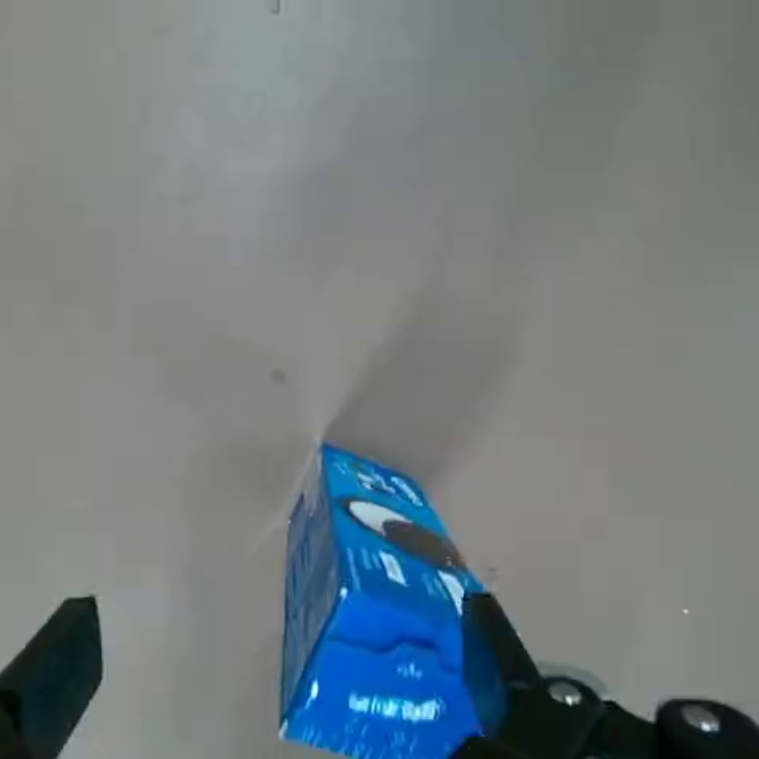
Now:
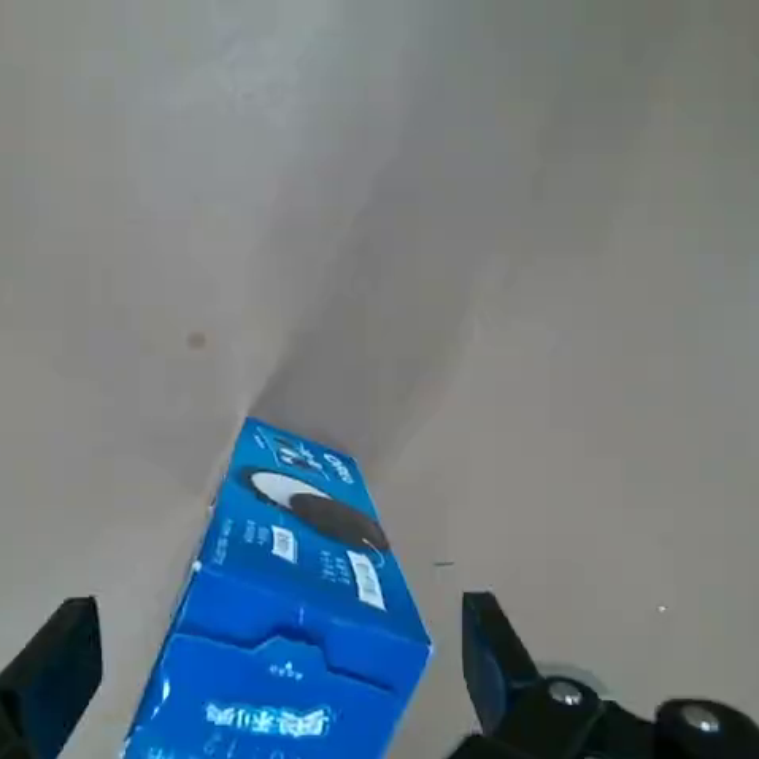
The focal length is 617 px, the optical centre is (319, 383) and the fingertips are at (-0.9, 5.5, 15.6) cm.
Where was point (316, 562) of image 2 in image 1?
[421, 583]
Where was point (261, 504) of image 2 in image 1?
[363, 531]
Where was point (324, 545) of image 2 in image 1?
[420, 567]
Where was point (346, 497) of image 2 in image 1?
[421, 519]
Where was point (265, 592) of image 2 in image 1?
[394, 611]
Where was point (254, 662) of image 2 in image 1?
[385, 663]
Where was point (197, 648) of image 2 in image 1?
[343, 652]
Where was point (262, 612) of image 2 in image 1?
[392, 625]
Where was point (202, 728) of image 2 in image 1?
[344, 713]
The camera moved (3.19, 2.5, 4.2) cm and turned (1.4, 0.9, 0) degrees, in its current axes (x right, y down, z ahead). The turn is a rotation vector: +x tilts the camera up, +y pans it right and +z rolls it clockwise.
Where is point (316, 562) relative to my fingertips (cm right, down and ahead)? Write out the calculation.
In image 1: (421, 583)
Lens distortion: small
Corrected for the turn = (421, 583) rotated by (-1.4, -0.9, 0) degrees = (412, 599)
Disparity in x = 412 - 316 = 96 px
Pixels from centre = 412 - 319 = 93 px
Depth = (focal length * move right - pixels from centre * move ahead) / disparity = (617 * 3.19 - 93 * 4.2) / 96 = (1968.23 - 390.6) / 96 = 1577.63 / 96 = 16.4 cm
Right of the camera = (x - centre x) * depth / focal length = (316 - 319) * 16.4 / 617 = -0.1 cm
Down from the camera = (y - centre y) * depth / focal length = (562 - 383) * 16.4 / 617 = 4.8 cm
Offset = (right, down, depth) - fingertips = (-0.1, 4.8, 16.4) - (-0.9, 5.5, 15.6) = (0.8, -0.7, 0.8) cm
Is that point where the fingertips would close? maybe
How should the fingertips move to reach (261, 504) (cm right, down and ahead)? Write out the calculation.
In image 1: (363, 531)
Lens distortion: small
Corrected for the turn = (363, 531) rotated by (-1.4, -0.9, 0) degrees = (354, 547)
Disparity in x = 354 - 261 = 93 px
Pixels from centre = 354 - 319 = 35 px
Depth = (focal length * move right - pixels from centre * move ahead) / disparity = (617 * 3.19 - 35 * 4.2) / 93 = (1968.23 - 147) / 93 = 1821.23 / 93 = 19.6 cm
Right of the camera = (x - centre x) * depth / focal length = (261 - 319) * 19.6 / 617 = -1.8 cm
Down from the camera = (y - centre y) * depth / focal length = (504 - 383) * 19.6 / 617 = 3.8 cm
Offset = (right, down, depth) - fingertips = (-1.8, 3.8, 19.6) - (-0.9, 5.5, 15.6) = (-0.9, -1.7, 4.0) cm
Is that point where the fingertips would close? no
